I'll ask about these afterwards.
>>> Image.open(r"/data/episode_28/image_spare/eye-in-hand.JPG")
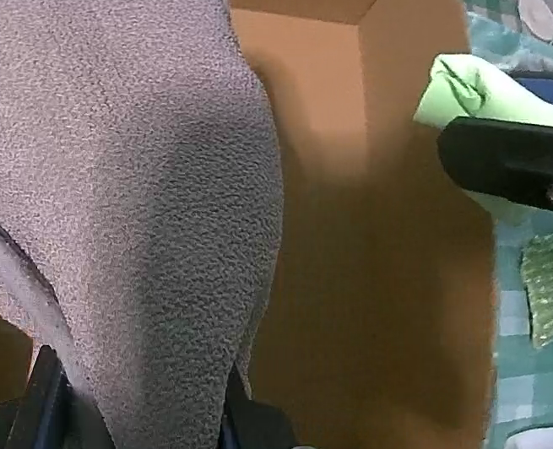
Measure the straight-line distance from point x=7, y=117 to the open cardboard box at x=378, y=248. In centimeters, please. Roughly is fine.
24 centimeters
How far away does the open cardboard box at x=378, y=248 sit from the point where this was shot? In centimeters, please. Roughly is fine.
30 centimeters
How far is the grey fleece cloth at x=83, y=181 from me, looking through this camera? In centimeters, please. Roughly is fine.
9 centimeters
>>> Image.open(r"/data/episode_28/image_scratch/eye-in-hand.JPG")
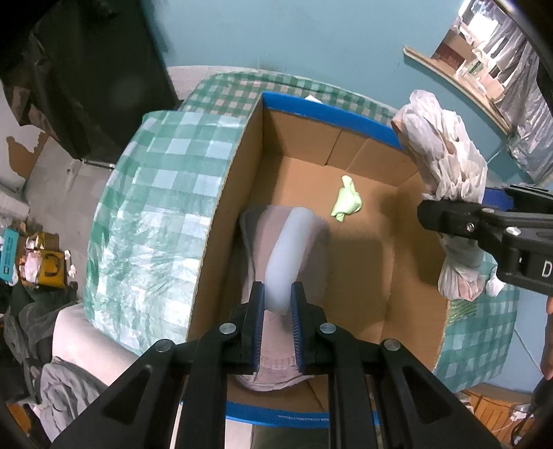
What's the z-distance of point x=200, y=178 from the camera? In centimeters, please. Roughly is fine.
28 centimeters
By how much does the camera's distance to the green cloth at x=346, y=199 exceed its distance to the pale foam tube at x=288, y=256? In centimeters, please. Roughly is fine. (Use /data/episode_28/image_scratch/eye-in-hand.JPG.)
12 centimeters
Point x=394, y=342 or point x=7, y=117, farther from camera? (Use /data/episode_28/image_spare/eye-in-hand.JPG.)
point x=394, y=342
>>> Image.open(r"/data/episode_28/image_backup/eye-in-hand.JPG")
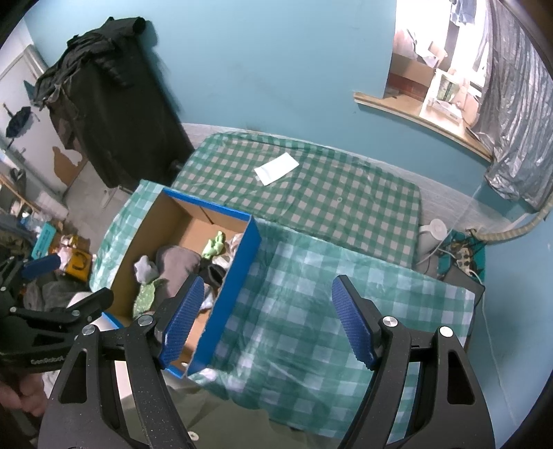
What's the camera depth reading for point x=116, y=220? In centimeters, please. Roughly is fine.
54 centimeters
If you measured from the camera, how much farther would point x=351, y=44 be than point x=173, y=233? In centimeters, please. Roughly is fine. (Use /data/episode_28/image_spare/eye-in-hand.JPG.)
23 centimeters
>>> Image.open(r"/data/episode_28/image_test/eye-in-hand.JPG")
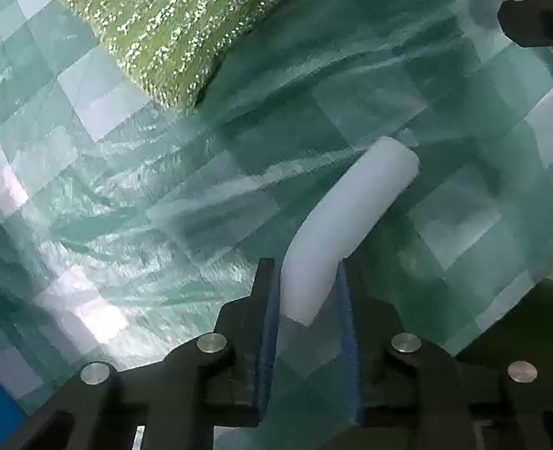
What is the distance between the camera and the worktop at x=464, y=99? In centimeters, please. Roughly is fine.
14 centimeters
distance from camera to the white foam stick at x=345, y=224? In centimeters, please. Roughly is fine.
12 centimeters
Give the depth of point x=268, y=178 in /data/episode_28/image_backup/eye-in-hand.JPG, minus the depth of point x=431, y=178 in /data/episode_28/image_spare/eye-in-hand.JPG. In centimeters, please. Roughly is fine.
72 centimeters
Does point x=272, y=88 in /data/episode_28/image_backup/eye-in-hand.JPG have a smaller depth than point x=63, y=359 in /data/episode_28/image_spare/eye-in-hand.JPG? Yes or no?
no
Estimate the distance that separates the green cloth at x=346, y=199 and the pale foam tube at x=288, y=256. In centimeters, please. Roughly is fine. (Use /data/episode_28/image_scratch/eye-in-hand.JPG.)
16 centimeters
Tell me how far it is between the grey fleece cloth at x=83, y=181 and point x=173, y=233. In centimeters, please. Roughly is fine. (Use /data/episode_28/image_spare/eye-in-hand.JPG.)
2 centimeters
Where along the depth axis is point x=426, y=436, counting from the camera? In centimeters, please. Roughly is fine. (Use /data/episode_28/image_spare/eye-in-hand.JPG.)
23 centimeters
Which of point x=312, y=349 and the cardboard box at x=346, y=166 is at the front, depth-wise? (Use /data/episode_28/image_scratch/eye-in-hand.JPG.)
point x=312, y=349
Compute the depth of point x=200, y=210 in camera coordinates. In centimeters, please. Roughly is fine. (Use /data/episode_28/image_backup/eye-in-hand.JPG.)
44 centimeters
